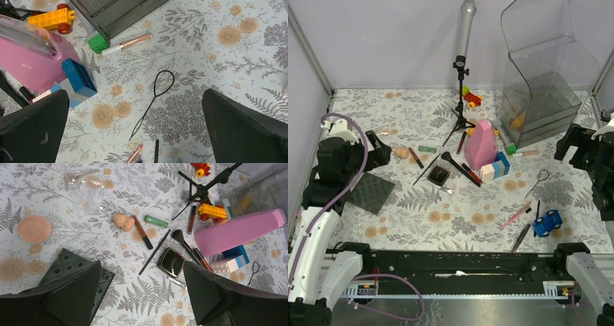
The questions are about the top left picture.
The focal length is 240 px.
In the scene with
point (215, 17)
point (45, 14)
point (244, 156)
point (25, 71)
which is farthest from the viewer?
point (45, 14)

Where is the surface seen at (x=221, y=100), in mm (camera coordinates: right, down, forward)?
(39, 9, 121)

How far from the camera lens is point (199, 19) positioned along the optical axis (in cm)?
45.6

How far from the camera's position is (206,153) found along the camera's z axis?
40.6 centimetres

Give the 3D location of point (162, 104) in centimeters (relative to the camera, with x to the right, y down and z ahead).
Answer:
(3.3, 4.1, 43.6)

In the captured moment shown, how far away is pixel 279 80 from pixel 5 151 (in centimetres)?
43.1

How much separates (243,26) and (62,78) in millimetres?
363

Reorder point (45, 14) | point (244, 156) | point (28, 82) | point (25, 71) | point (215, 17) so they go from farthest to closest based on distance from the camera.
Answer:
point (45, 14) > point (215, 17) > point (28, 82) > point (25, 71) > point (244, 156)

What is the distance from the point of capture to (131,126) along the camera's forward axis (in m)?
0.437

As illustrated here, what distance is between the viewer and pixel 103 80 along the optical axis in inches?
18.29

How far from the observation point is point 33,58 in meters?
0.379

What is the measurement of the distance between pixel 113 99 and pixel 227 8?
0.282m

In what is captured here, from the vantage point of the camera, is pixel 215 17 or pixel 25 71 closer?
pixel 25 71

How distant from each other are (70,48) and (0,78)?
172 millimetres

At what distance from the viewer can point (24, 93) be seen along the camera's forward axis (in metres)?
0.478

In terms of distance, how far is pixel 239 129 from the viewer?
9.8 centimetres

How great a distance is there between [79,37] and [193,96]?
0.868ft

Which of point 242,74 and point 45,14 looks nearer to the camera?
point 242,74

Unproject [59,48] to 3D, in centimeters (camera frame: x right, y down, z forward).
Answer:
(-15.6, -6.2, 42.7)

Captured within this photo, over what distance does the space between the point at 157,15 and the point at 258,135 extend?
1.377 ft

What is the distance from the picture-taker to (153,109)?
43.6 cm

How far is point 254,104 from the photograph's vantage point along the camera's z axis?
1.339 ft

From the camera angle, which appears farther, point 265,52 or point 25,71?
point 265,52
